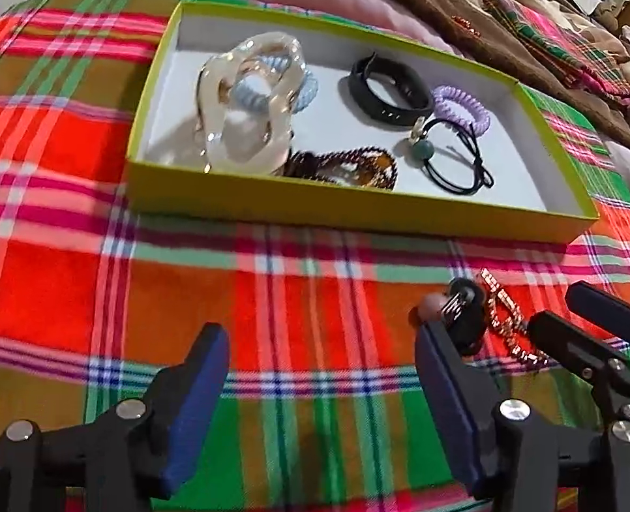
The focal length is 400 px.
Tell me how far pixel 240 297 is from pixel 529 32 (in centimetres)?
74.8

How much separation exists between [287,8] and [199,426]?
321mm

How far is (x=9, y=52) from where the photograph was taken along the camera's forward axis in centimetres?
18.3

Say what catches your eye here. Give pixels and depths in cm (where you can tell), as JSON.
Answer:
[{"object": "plaid cloth", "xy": [32, 202], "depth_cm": 14.4}, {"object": "gold chain bracelet", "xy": [512, 319]}, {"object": "yellow-green tray", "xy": [359, 216], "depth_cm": 18.3}, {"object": "small black clip", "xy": [460, 310], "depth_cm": 17.3}]

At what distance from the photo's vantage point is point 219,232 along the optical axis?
170mm

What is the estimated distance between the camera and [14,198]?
5.55 inches

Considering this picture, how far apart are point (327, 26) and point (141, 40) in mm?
128

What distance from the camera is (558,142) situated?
255mm

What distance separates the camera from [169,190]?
0.498 ft

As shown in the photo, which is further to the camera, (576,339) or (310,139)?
(310,139)

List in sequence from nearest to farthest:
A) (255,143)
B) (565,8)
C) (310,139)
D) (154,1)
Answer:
(255,143) → (310,139) → (154,1) → (565,8)

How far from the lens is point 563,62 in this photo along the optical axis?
0.55 meters

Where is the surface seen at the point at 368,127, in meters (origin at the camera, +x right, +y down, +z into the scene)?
(0.033, -0.079, 0.236)

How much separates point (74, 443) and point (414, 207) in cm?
16.1

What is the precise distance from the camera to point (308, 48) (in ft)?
0.83

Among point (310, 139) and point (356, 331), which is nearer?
point (356, 331)

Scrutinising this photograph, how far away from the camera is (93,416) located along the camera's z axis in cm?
11.8

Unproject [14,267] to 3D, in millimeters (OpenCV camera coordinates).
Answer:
(-121, 7, 129)
